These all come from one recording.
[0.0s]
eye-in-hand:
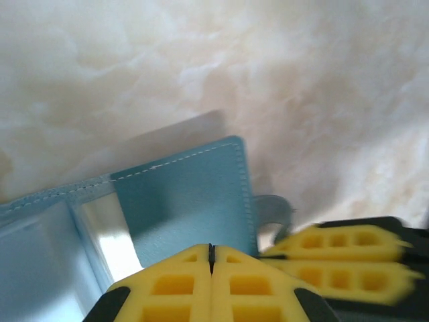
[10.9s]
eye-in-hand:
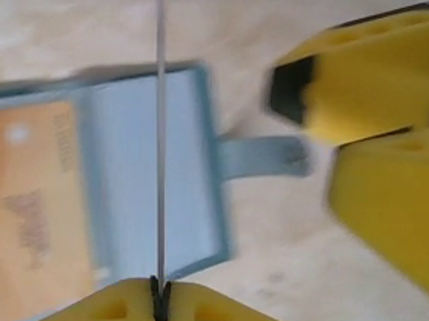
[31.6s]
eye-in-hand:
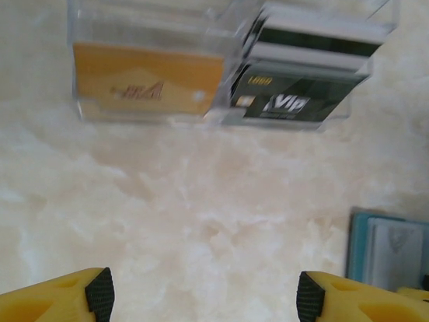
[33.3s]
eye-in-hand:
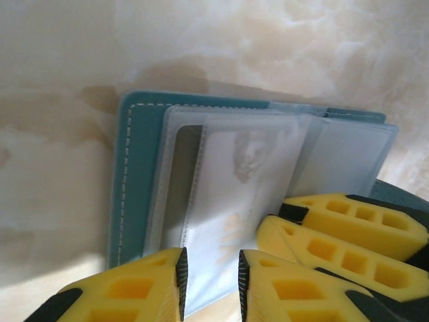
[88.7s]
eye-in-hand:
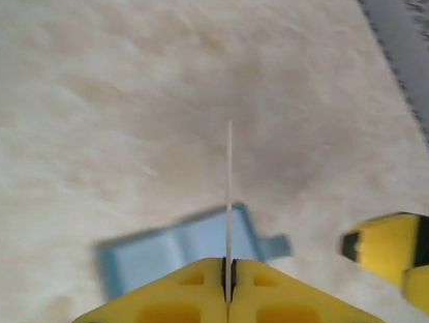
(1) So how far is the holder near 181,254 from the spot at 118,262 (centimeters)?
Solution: 5.8
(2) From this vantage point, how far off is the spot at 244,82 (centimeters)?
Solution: 48.0
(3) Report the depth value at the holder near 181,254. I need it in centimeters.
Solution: 37.2
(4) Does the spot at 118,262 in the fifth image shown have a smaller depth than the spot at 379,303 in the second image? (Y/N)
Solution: Y
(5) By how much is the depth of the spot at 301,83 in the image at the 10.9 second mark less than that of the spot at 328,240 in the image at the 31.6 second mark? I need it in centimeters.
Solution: 7.6
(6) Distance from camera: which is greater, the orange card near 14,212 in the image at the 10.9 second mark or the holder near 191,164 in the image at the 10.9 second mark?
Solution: holder
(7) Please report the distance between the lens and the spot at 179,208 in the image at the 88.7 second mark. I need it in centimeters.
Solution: 39.2
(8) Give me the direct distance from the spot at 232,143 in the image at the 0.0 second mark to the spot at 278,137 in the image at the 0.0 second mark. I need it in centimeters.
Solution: 4.0
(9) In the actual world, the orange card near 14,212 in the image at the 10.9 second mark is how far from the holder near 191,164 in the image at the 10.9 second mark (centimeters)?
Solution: 9.6
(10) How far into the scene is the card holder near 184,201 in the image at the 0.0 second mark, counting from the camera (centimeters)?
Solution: 11.8
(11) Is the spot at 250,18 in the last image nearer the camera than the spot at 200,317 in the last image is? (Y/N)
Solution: N
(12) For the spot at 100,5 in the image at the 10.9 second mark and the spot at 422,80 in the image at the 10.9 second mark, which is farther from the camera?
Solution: spot at 100,5 in the image at the 10.9 second mark
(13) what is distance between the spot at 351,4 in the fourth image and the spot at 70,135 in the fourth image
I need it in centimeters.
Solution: 12.4
